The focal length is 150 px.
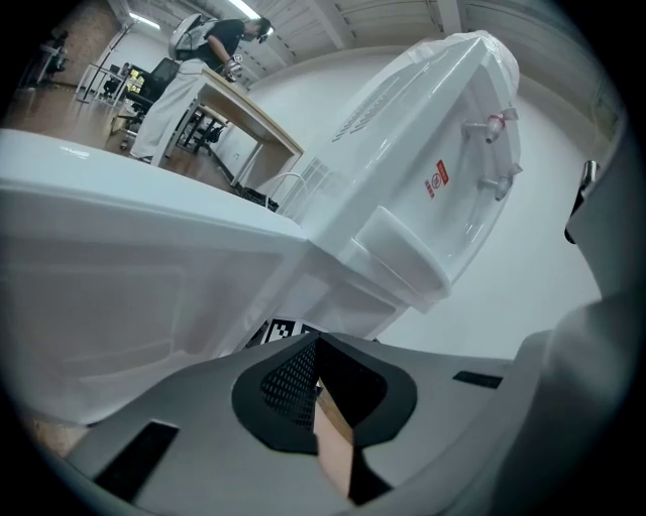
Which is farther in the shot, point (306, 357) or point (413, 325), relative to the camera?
point (413, 325)

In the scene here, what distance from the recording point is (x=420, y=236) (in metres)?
0.174

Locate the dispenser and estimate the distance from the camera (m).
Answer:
(424,202), 0.156 m

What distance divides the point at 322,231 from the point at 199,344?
0.196 meters

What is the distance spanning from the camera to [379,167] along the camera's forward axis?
0.334 feet

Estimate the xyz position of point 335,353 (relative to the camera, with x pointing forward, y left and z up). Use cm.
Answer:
(8.1, -0.9, -5.8)

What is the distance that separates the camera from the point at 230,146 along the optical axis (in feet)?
6.156

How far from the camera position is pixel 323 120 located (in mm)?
1029

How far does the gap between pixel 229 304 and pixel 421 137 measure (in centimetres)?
22.5

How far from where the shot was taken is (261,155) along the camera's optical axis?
1.371 metres

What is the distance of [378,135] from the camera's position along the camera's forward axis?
0.113m

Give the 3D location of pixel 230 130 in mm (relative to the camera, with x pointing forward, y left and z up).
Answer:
(2046, 1641, 2288)

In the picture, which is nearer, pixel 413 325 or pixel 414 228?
pixel 414 228

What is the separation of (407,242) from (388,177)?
55 mm

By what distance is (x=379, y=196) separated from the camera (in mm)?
112

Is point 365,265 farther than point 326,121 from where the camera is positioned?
No

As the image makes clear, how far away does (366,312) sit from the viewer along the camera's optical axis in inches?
11.13

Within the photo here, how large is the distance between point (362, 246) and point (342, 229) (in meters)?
0.024
